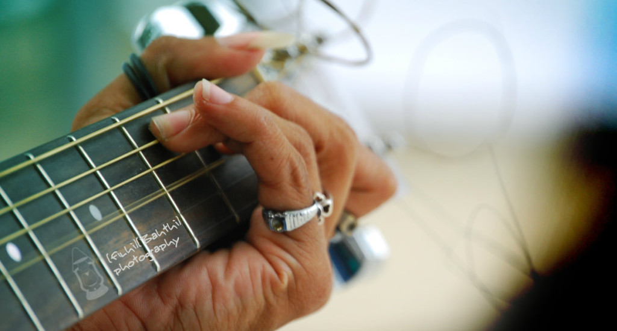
Question: Distance of the black elastic band at [139, 77] relative to the fret wire at [81, 229], in m? A rough figure will do.
Answer: 0.07 metres

Question: The fret wire at [81, 229] — how long is it, in m? A rough figure will do.
Answer: 0.04 metres

Question: What's the span of the silver ring along its longest direction, in m? A rough figure will do.
Answer: 0.02 metres

Question: what depth is the black elastic band at [139, 77] at
Report lengths in m. A rough figure will do.
Answer: 0.18 metres

